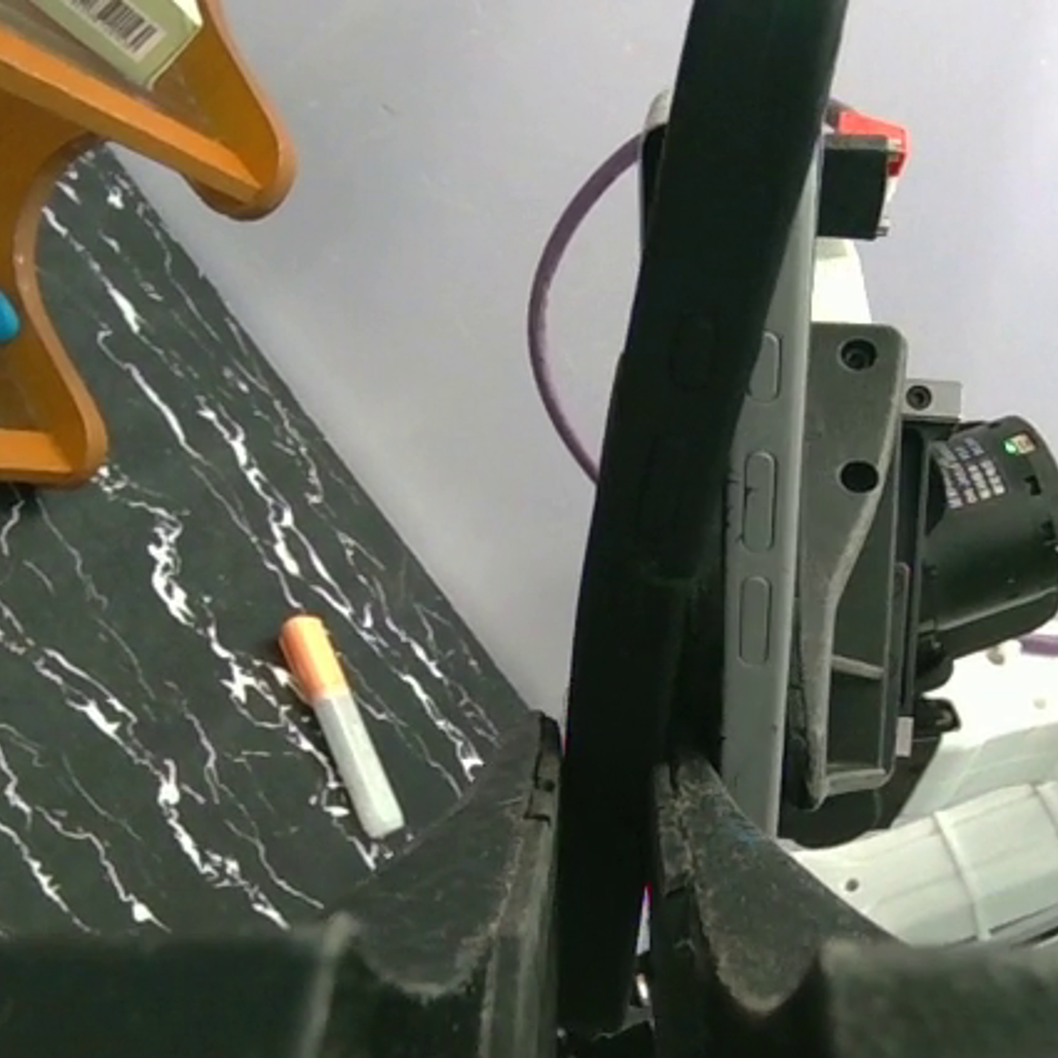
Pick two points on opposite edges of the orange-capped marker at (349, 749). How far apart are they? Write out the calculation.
Physical span ≈ 11.8 cm
Edge pixels: (295, 619), (385, 835)
Span in pixels = sqrt((385 - 295)^2 + (835 - 619)^2) = 234 px
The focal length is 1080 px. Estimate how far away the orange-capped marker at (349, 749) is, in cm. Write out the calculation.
Distance = focal length * physical span / span in pixels = 1080 * 11.8 / 234 = 54.5 cm
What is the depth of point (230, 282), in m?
0.704
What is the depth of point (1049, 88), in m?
0.632
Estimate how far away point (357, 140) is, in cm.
68.6
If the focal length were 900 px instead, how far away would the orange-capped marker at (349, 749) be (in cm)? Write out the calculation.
Distance = focal length * physical span / span in pixels = 900 * 11.8 / 234 = 45.4 cm
